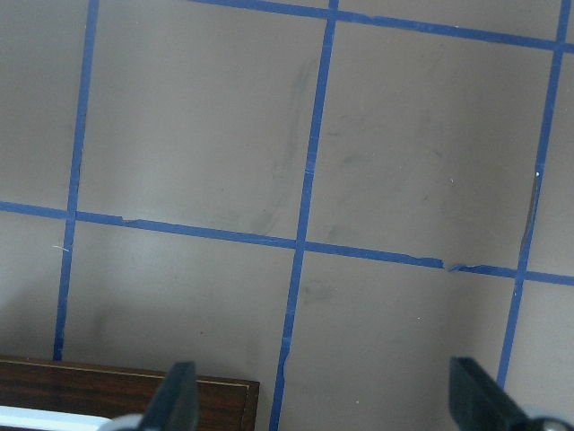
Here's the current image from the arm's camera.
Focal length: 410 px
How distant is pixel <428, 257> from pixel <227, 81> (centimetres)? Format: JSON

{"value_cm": 28.2}

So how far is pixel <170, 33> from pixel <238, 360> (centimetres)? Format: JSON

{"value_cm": 35.2}

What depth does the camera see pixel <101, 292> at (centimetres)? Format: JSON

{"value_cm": 44.7}

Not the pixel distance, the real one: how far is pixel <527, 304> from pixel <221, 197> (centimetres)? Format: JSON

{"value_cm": 35.0}

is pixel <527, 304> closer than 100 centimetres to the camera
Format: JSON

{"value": true}

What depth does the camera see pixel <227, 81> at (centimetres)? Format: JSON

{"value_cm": 43.0}

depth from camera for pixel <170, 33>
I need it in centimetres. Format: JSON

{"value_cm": 42.6}

